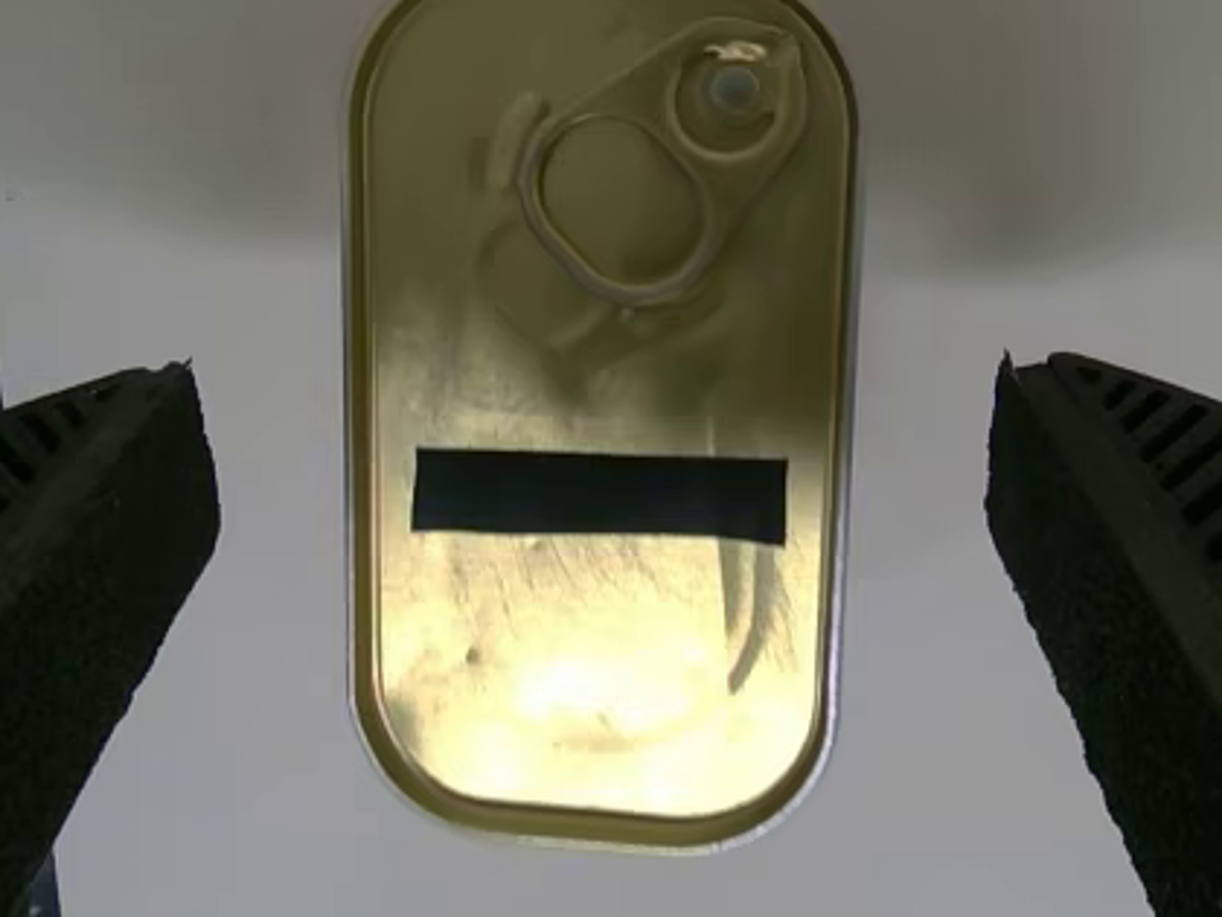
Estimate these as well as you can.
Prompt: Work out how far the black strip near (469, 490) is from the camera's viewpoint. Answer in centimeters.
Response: 13.2 centimeters

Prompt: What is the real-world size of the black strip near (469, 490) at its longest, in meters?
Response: 0.042 meters

